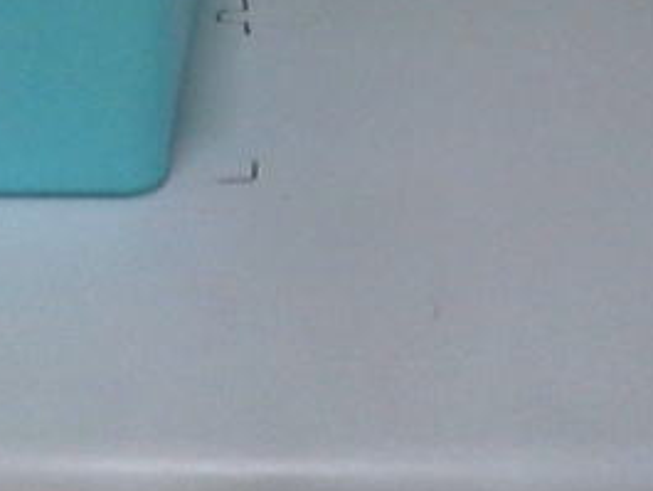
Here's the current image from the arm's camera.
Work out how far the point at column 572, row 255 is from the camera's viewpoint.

about 31.9 cm

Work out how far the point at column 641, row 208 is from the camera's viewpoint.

about 35.4 cm

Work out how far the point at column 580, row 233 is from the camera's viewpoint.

about 33.3 cm

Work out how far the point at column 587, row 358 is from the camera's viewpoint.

about 27.2 cm

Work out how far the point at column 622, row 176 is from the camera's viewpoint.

about 37.5 cm

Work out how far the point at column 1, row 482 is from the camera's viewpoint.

about 22.0 cm

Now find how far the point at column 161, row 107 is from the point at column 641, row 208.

about 17.0 cm

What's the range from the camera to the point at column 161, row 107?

about 31.6 cm

